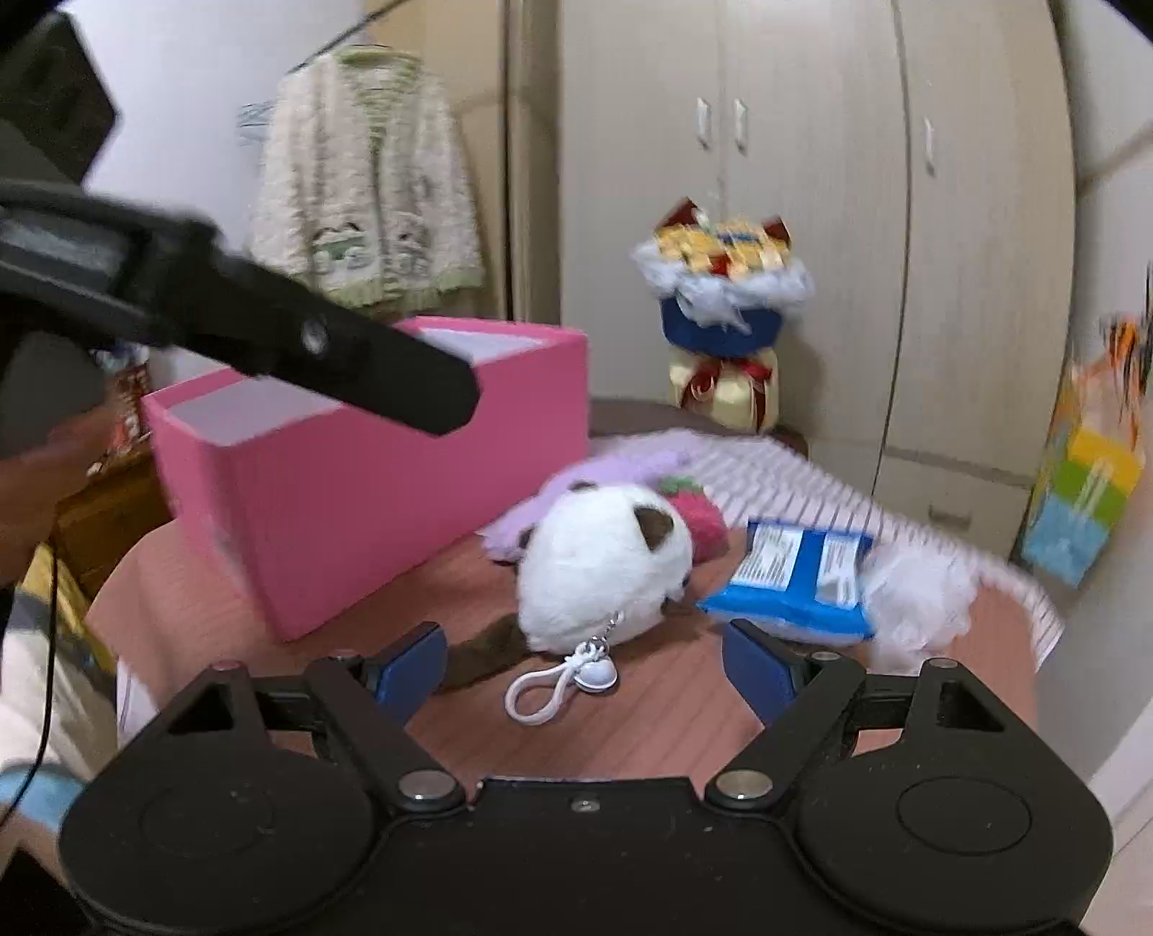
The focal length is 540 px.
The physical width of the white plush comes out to 7.9 centimetres.
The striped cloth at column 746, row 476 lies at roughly 43.4 centimetres from the camera.
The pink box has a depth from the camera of 23.9 centimetres.
